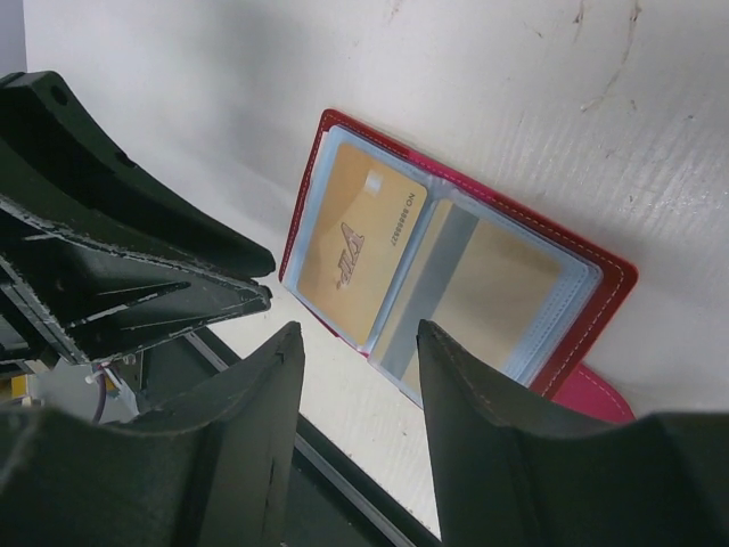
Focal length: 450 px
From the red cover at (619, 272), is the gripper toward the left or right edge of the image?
left
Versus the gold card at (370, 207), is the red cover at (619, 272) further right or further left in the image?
right
